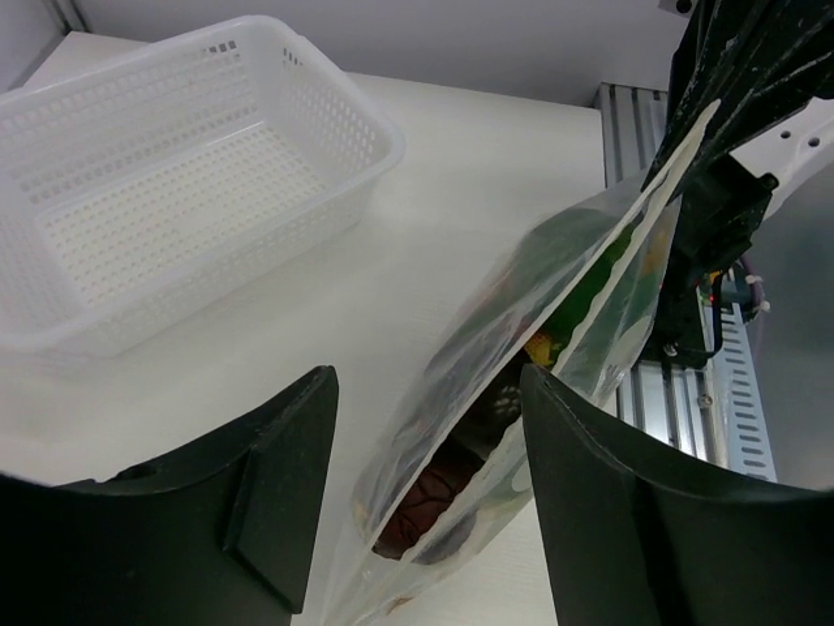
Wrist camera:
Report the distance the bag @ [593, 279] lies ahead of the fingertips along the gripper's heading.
38 millimetres

